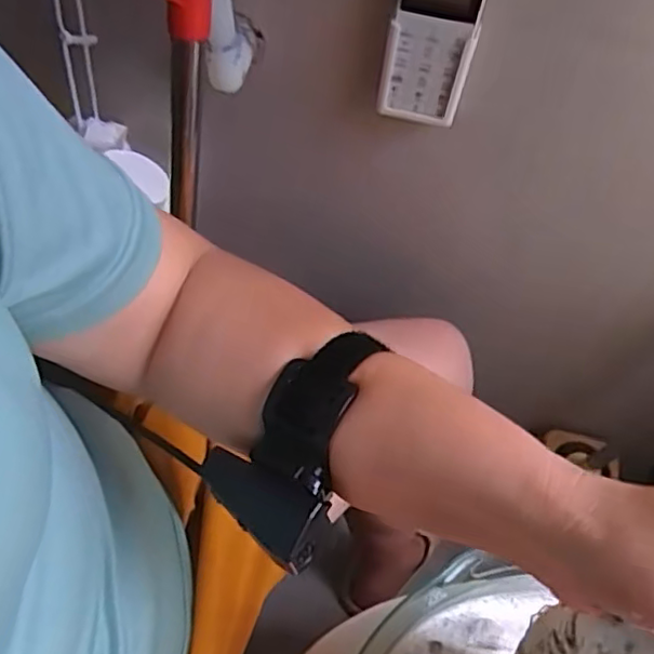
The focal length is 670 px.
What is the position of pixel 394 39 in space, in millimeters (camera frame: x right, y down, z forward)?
(45, -197, 488)

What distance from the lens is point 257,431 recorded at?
321 millimetres

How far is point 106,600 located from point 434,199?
475 mm

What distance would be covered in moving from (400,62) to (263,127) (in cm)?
18.6

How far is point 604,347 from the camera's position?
2.463 ft

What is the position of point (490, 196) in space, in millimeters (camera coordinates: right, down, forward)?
(150, -119, 647)

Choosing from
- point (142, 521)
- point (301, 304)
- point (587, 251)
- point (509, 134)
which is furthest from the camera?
point (587, 251)

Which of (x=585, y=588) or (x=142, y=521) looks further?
(x=142, y=521)

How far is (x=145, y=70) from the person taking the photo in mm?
592

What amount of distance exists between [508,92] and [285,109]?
196mm

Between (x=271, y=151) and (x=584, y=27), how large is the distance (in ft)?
0.983

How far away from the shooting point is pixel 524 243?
2.244 feet

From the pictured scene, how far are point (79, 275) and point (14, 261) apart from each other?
0.104ft

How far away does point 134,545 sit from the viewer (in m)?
0.394

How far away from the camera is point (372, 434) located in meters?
0.283

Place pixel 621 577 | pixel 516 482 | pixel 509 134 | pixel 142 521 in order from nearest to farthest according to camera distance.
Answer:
pixel 621 577 → pixel 516 482 → pixel 142 521 → pixel 509 134

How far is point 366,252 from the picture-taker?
0.747 meters

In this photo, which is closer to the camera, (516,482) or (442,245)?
(516,482)

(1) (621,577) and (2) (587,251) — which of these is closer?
(1) (621,577)

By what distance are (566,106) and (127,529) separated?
17.46 inches

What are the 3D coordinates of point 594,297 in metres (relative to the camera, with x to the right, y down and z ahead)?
(0.272, -0.027, 0.710)

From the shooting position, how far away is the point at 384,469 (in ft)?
0.915

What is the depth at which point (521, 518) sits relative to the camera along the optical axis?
248 mm
